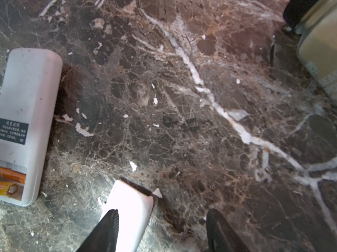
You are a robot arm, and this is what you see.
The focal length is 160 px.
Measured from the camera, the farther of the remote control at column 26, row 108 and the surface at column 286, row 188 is the remote control at column 26, row 108.
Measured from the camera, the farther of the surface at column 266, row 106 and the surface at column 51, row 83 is the surface at column 51, row 83.
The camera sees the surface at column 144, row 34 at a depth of 15 centimetres.
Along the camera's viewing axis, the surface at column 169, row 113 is 13 centimetres out.
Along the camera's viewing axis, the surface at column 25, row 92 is 14 centimetres out.
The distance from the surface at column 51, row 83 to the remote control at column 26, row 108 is 3 centimetres.
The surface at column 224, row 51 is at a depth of 13 centimetres.
